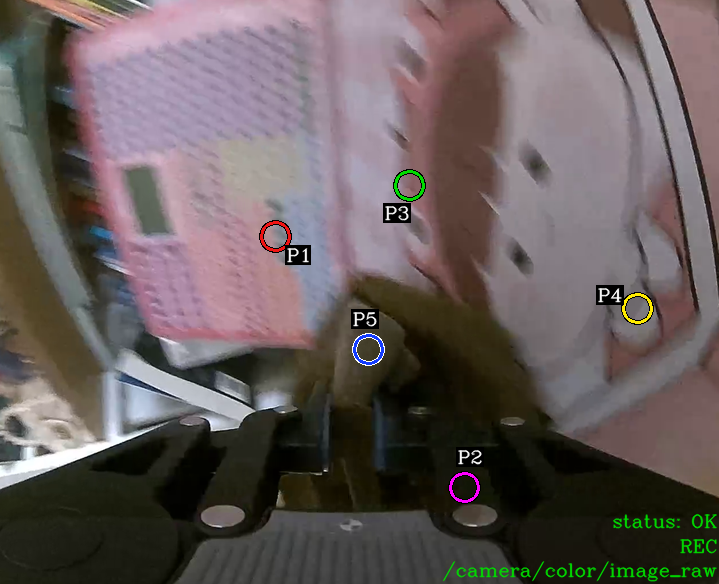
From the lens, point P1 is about 0.34m away.
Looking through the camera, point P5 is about 0.12m away.
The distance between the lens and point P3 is 0.22m.
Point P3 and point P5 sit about 0.12m from each other.
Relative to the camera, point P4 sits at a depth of 0.10m.
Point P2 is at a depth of 0.06m.
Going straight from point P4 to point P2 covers 0.08m.
